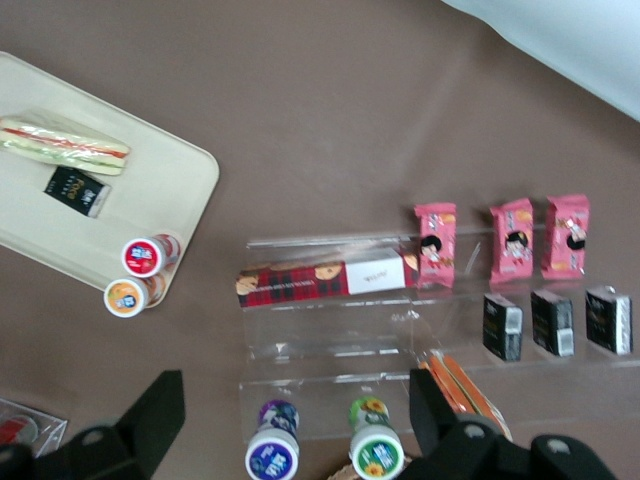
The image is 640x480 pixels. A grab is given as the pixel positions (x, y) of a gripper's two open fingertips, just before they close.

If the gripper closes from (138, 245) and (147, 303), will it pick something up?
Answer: No

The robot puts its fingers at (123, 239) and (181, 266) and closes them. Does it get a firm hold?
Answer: Yes

